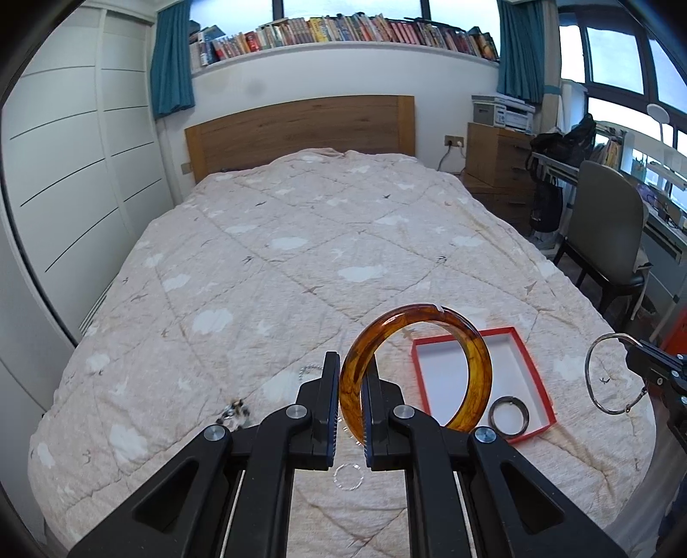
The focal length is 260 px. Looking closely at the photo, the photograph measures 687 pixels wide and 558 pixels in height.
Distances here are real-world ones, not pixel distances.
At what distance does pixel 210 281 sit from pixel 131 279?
39.4 cm

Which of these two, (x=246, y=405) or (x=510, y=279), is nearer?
(x=246, y=405)

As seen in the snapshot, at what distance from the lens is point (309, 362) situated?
43.8cm

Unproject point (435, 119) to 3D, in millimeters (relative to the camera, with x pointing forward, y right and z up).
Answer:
(1518, 608, 1225)

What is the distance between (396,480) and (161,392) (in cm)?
42.5

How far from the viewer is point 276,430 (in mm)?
69

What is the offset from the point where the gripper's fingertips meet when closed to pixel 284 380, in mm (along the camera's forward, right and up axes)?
(279, -106, -111)

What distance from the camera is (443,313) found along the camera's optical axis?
110 millimetres

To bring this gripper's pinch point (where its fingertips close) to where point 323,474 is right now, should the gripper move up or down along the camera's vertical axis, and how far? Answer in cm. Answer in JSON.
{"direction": "down", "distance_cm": 21.0}

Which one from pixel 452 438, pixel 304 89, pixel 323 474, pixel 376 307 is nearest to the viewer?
pixel 452 438

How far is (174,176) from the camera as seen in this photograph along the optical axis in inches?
60.01

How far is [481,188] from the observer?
1.507m

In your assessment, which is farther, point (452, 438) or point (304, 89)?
point (304, 89)

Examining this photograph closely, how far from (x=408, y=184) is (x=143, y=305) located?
1130 mm

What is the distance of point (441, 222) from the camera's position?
0.848m

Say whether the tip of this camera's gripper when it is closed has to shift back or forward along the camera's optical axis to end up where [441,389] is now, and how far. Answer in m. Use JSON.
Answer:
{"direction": "forward", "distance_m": 0.255}

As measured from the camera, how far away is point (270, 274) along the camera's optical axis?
650 millimetres

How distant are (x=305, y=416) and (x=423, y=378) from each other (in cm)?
36.8

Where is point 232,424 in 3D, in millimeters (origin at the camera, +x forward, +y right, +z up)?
(345, -181, -205)

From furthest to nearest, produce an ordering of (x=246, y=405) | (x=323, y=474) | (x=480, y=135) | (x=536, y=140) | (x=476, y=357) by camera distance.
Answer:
(x=480, y=135) → (x=536, y=140) → (x=246, y=405) → (x=323, y=474) → (x=476, y=357)

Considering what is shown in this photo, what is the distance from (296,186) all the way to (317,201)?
0.201m

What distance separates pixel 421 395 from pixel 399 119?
5.628 ft

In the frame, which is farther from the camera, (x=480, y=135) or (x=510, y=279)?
(x=480, y=135)

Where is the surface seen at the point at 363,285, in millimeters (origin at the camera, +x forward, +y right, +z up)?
(599, 33, 15)

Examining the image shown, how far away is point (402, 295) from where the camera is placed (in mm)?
571

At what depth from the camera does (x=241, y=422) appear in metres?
0.349

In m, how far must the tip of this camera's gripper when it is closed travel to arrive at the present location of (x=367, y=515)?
0.273
